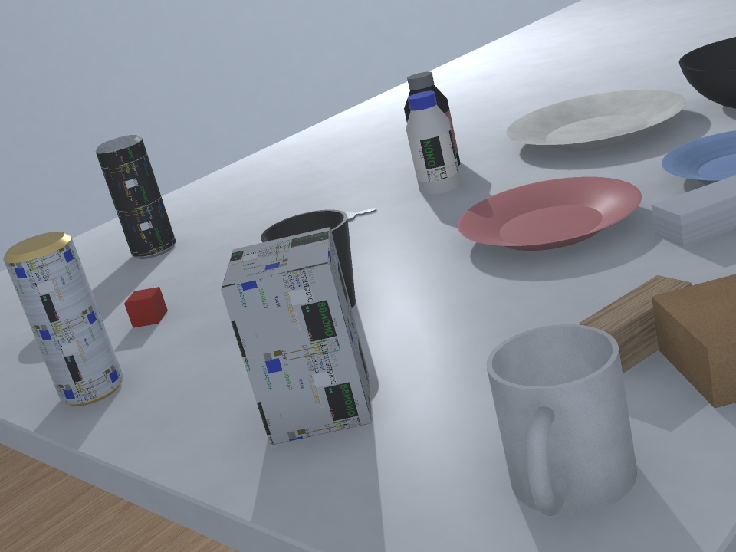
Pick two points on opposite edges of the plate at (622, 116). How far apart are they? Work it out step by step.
Actual size ≈ 20.0 cm
Endpoints: (509, 137), (685, 105)
Apparent size = sqrt((685 - 509)^2 + (137 - 105)^2) = 179 px
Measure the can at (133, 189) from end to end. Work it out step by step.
Actual size ≈ 13.9 cm
Endpoints: (116, 138), (156, 256)
Apparent size = sqrt((156 - 116)^2 + (256 - 138)^2) = 125 px
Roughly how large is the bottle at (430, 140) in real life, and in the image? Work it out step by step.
Actual size ≈ 11.2 cm
Endpoints: (420, 92), (441, 192)
Apparent size = sqrt((441 - 420)^2 + (192 - 92)^2) = 102 px
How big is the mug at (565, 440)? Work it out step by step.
Actual size ≈ 10.3 cm
Endpoints: (548, 325), (576, 513)
Apparent size = sqrt((576 - 548)^2 + (513 - 325)^2) = 190 px
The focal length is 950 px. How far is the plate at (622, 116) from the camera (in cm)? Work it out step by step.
Depth = focal length * actual size / apparent size = 950 * 20.0 / 179 = 106.1 cm
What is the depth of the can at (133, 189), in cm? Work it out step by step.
Depth = focal length * actual size / apparent size = 950 * 13.9 / 125 = 105.6 cm
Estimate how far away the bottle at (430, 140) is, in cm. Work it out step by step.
Depth = focal length * actual size / apparent size = 950 * 11.2 / 102 = 104.3 cm
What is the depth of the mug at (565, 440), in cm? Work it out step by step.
Depth = focal length * actual size / apparent size = 950 * 10.3 / 190 = 51.5 cm
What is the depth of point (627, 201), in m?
0.85
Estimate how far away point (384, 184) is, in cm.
113.5
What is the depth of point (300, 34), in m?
3.90
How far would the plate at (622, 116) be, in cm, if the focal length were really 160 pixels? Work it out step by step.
Depth = focal length * actual size / apparent size = 160 * 20.0 / 179 = 17.9 cm
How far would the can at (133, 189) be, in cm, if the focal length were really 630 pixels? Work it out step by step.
Depth = focal length * actual size / apparent size = 630 * 13.9 / 125 = 70.1 cm
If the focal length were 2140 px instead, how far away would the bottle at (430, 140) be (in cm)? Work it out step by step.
Depth = focal length * actual size / apparent size = 2140 * 11.2 / 102 = 235.0 cm
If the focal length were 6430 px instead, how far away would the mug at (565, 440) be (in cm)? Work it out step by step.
Depth = focal length * actual size / apparent size = 6430 * 10.3 / 190 = 348.6 cm
